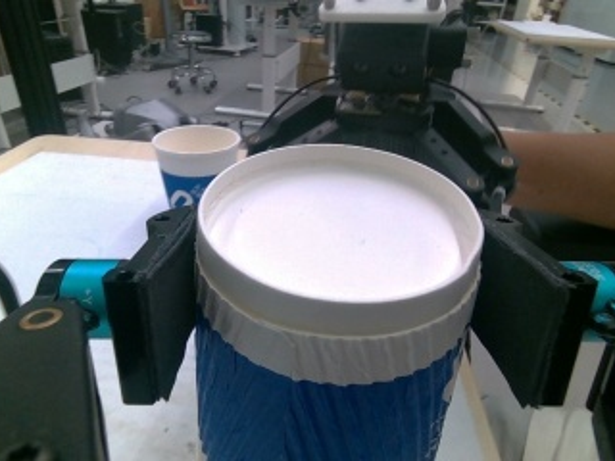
Query: Find the distance between the cup at pixel <335, 239> and the camera.
A. 0.041 m
B. 0.090 m
Result: B.
Query: From the camera's point of view, is the spot at pixel <266, 91> more than 6 m away?
A. No
B. Yes
Result: A.
Query: Please tell me the depth of the spot at pixel <310, 275> as seen from the camera.
A. 0.080 m
B. 0.048 m
Result: A.
Query: I want to know how far the spot at pixel <125, 47> is from the camera.
A. 7.600 m
B. 3.495 m
C. 1.607 m
Result: B.
Query: Which lies at a shorter distance from the camera: the spot at pixel <387, 68> or the spot at pixel <68, 173>?
A. the spot at pixel <68, 173>
B. the spot at pixel <387, 68>
Result: B.
Query: Please determine whether the spot at pixel <100, 196> is closer to the camera than the spot at pixel <296, 79>.
A. Yes
B. No
Result: A.
